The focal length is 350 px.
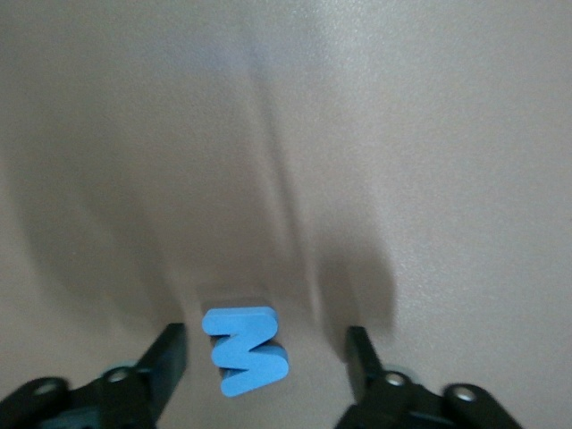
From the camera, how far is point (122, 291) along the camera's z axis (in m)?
0.149

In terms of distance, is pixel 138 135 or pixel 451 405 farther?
pixel 138 135

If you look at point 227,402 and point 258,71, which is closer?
point 258,71

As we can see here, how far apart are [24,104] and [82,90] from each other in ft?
0.082

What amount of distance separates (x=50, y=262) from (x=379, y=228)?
0.141m

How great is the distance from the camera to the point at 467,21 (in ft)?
0.422

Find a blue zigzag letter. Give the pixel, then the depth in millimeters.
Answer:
(246, 350), 144 millimeters

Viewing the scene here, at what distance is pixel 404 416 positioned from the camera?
0.095 metres

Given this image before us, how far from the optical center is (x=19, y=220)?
146 millimetres

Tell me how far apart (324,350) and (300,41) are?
0.127 m

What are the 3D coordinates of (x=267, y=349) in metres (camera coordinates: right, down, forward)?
(-0.009, 0.056, 0.147)

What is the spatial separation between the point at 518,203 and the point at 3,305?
22.4 cm

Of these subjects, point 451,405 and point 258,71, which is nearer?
point 451,405

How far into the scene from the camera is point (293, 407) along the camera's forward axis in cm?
15.5

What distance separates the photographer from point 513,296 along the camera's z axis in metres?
0.144

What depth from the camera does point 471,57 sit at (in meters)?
0.130

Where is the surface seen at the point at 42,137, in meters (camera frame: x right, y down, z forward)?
(-0.101, -0.033, 0.140)

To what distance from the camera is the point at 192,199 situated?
0.142 meters
